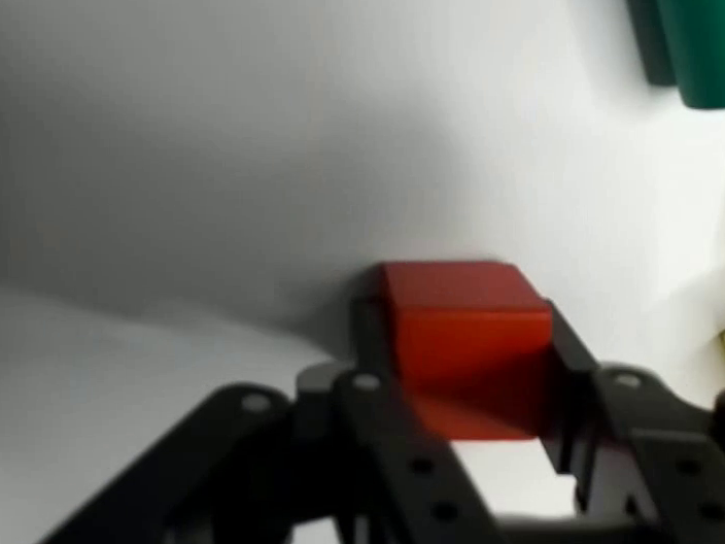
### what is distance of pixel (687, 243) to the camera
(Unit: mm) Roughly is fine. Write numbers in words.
one hundred eighty-eight millimetres

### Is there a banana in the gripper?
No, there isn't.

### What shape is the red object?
The red object is shaped like a cube.

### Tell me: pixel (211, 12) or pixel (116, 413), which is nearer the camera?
pixel (211, 12)

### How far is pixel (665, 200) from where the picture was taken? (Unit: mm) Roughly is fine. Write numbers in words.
one hundred eighty-four millimetres

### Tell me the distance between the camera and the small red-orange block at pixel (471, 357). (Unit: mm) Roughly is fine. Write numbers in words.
one hundred fifty-two millimetres

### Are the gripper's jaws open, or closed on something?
Closed on an object.

